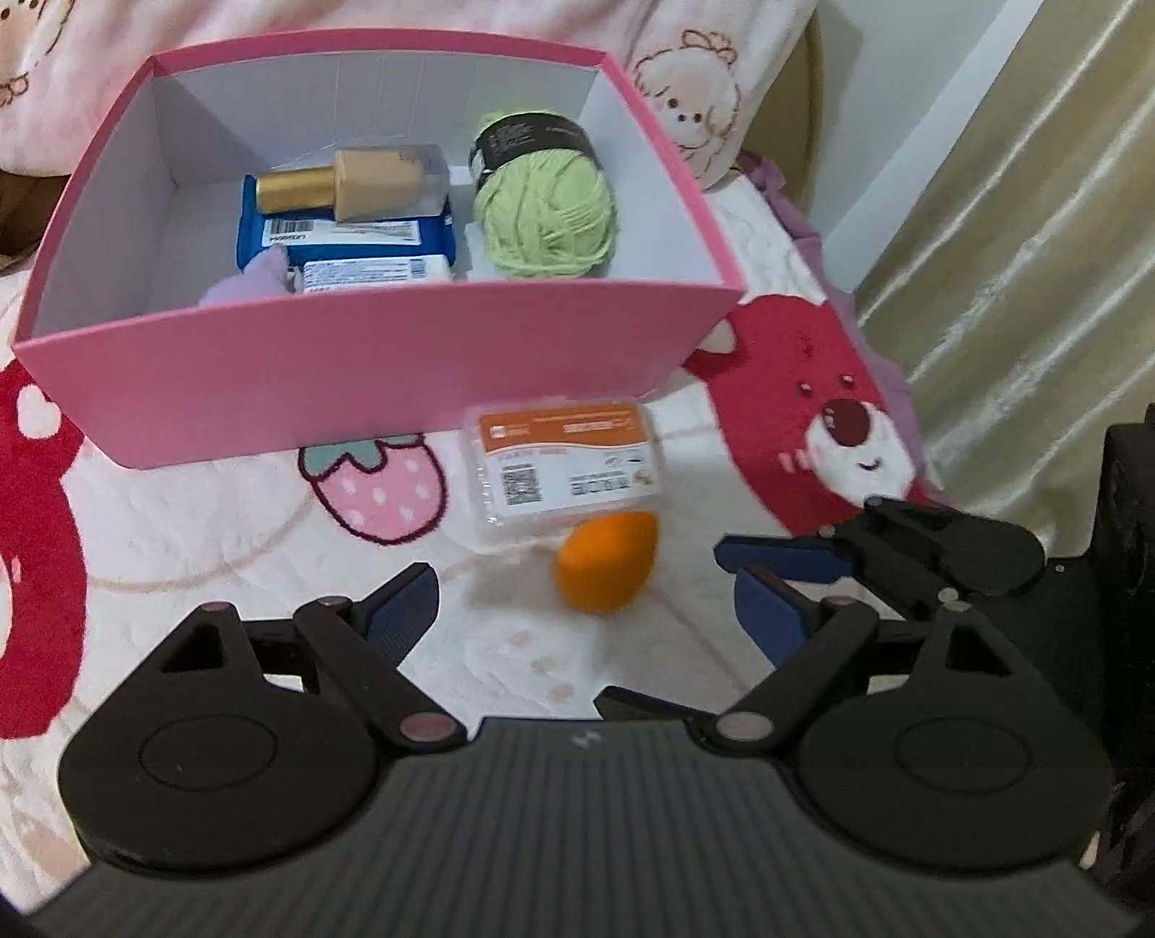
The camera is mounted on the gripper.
Input: Tell me if the orange egg-shaped sponge would slide into a 4 inches opening without touching the sides.
a) No
b) Yes
Output: b)
Input: Estimate depth: the gold cap.
a) 9.1 inches
b) 14.1 inches
Output: a)
Input: Please tell me whether the open pink box or the orange egg-shaped sponge is farther from the camera.
a) the orange egg-shaped sponge
b) the open pink box
Output: a)
Input: How much distance separates the camera from the orange label?
a) 5.6 inches
b) 9.5 inches
Output: b)
